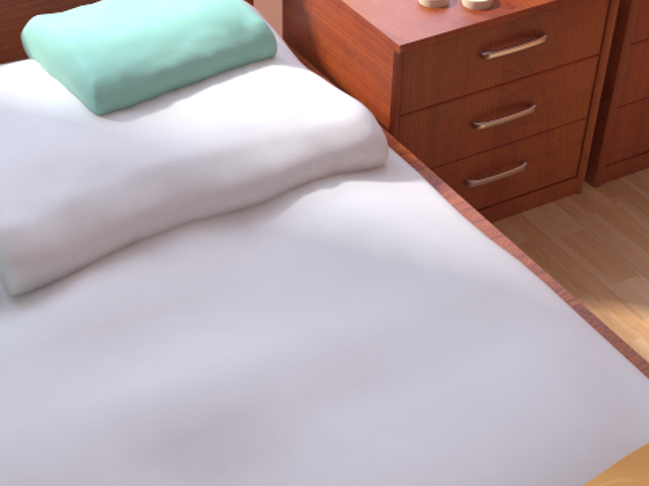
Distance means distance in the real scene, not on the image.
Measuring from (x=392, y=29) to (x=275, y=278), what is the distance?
501mm

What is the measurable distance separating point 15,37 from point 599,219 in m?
1.08

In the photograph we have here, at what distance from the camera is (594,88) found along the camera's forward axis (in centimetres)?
216

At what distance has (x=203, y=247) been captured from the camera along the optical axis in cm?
165

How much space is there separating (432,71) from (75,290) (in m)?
0.71

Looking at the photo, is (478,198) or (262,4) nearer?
(478,198)

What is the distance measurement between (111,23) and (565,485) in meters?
0.98

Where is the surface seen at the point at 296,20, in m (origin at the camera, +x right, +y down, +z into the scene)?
(-0.05, -0.39, 2.14)

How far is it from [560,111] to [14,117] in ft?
3.12

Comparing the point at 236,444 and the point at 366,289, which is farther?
the point at 366,289

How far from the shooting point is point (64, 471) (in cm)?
130

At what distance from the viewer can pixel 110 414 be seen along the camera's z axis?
1.37m

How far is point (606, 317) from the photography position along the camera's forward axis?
79.7 inches

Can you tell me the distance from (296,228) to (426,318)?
0.25m

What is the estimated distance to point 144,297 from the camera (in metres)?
1.56

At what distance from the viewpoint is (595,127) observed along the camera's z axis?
2262 mm

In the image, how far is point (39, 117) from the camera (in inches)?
68.8

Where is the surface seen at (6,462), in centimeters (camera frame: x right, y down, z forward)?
(-36, 25, 131)

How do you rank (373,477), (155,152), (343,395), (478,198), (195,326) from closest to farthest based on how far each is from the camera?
(373,477), (343,395), (195,326), (155,152), (478,198)

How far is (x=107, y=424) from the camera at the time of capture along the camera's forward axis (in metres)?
1.36

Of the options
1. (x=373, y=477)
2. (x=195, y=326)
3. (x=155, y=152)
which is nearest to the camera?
(x=373, y=477)

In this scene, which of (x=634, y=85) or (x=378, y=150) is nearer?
(x=378, y=150)

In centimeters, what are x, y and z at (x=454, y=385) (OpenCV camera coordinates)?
(16, 17, 146)
